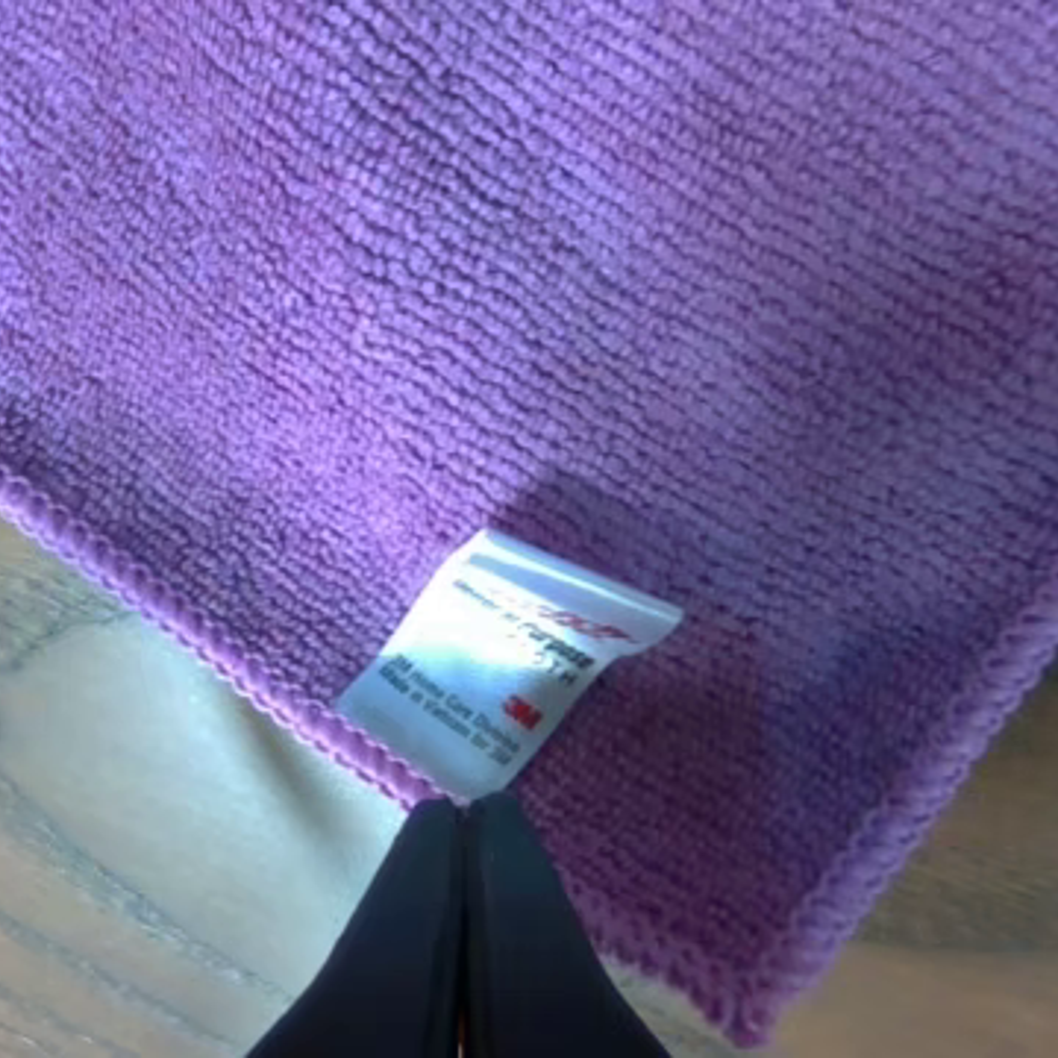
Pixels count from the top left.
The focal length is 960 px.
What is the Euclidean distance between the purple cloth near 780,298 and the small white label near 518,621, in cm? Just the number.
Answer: 4.2
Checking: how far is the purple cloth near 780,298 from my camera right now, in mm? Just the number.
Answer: 93
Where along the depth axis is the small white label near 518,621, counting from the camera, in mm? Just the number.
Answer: 102
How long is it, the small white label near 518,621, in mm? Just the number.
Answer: 28
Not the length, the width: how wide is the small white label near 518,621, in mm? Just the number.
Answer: 20
